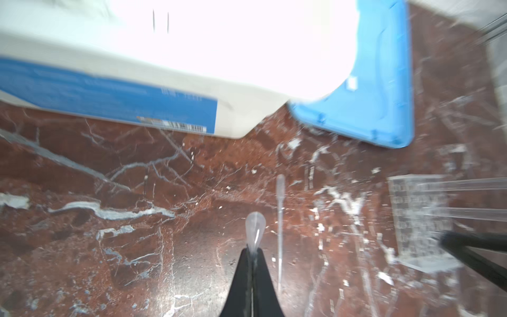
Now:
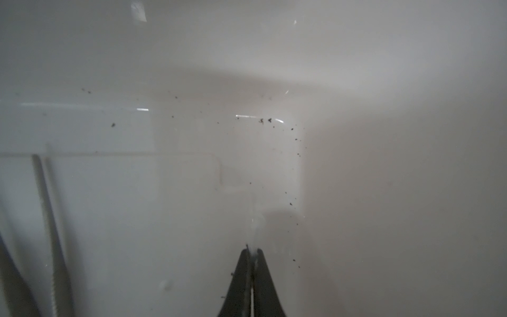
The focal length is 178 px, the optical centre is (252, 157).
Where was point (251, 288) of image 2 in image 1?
on the gripper
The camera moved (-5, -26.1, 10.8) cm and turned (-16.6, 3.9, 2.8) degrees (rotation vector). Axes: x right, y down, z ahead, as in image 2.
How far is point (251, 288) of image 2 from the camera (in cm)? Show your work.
Same point in image 1: it moves with the camera, so can't triangulate
Depth ≈ 6.8 cm
